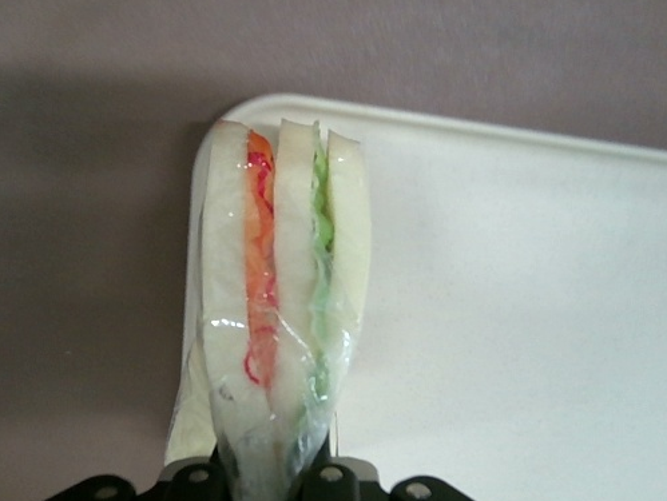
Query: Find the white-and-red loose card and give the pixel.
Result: not visible
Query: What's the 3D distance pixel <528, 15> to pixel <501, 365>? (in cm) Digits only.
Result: 15.4
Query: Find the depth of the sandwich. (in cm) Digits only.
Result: 13.1
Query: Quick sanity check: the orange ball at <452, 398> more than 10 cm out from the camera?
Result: not found
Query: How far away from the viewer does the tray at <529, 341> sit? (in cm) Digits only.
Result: 24.9
